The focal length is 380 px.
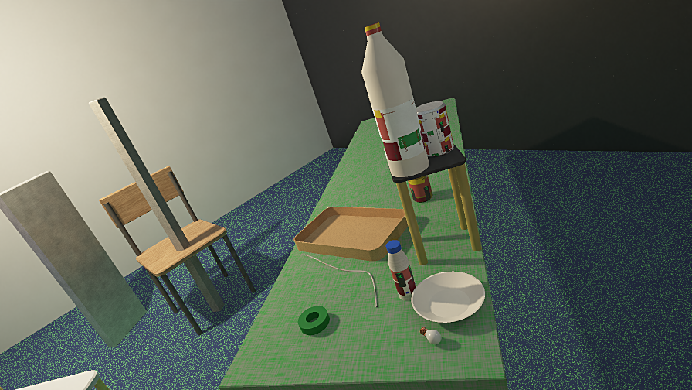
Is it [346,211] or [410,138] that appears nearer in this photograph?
[410,138]

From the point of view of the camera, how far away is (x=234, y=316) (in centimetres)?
222.5

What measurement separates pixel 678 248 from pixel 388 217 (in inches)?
55.52

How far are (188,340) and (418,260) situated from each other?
1760mm

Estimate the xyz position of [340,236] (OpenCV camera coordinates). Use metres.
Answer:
(-0.015, 0.126, 1.166)

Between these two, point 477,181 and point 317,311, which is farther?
point 477,181

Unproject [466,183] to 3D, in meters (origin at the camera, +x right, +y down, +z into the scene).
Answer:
(0.264, -0.024, 0.835)

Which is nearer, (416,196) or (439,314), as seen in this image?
(439,314)

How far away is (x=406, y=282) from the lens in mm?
813

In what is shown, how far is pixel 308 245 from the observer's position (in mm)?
1130

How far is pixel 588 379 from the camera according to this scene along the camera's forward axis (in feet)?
4.239

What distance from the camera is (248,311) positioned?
7.314ft

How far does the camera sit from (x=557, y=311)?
1.569 meters

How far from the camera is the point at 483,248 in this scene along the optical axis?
2071 mm

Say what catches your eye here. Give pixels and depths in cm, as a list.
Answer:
- bottle (400, 270): 80.0 cm
- plate (448, 296): 80.1 cm

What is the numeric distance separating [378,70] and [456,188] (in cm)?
37.4

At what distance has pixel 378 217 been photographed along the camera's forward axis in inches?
47.01

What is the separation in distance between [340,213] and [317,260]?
0.241 meters
